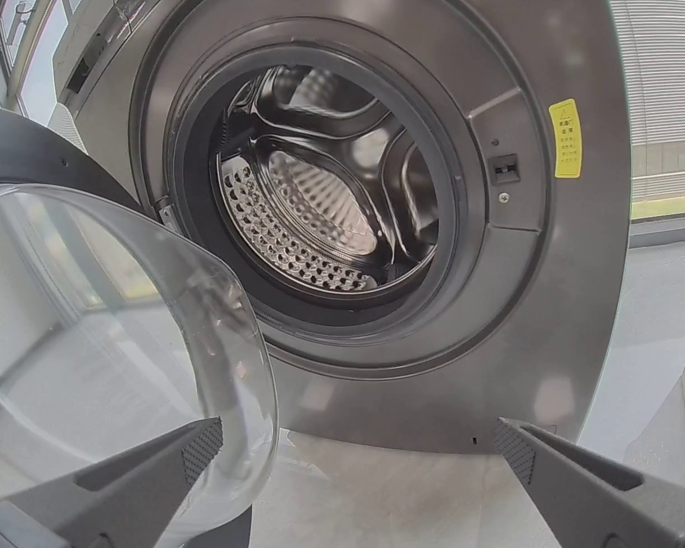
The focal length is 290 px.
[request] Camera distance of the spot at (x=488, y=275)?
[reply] Close to 23.9 centimetres.
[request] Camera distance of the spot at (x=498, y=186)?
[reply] Close to 19.6 centimetres.
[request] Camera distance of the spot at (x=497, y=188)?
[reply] Close to 19.7 centimetres.
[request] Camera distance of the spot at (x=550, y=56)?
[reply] Close to 13.2 centimetres.
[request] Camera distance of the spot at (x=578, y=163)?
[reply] Close to 16.0 centimetres.
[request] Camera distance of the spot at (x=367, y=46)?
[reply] Close to 17.2 centimetres.
